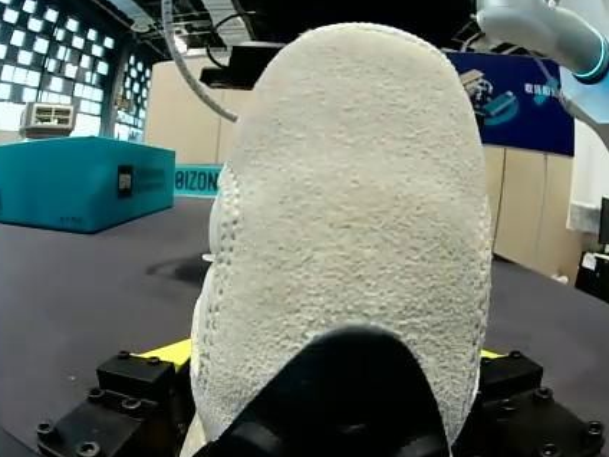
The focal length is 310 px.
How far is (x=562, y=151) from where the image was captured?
4.326 feet

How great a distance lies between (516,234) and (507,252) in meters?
0.168

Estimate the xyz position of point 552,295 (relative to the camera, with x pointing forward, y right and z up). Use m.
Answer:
(0.251, 0.276, -0.077)

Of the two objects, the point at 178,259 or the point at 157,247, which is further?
the point at 157,247

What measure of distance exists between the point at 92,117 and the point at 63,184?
23.035ft

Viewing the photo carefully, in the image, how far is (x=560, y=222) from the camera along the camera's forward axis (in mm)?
2050

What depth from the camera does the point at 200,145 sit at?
240.5 centimetres

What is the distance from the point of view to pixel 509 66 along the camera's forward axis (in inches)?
55.66

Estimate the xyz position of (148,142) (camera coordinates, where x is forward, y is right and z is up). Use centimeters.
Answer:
(243.2, -142.9, 76.7)

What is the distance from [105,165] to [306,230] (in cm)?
45.5

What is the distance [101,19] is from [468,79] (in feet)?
23.933

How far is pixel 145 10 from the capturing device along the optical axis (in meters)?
4.402

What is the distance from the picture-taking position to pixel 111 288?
0.211m

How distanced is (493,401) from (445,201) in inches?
2.08

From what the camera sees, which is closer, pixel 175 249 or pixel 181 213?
pixel 175 249

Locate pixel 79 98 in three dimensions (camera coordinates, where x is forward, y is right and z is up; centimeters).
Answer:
(481.4, -495.0, 277.2)

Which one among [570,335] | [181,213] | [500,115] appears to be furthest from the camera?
[500,115]

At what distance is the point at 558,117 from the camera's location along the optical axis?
1.290 m

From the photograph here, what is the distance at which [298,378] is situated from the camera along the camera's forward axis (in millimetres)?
52

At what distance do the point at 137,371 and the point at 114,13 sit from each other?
748.7 cm

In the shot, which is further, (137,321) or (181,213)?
(181,213)

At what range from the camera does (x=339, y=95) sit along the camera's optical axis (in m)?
0.059

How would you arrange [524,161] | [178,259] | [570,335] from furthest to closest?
[524,161] → [178,259] → [570,335]
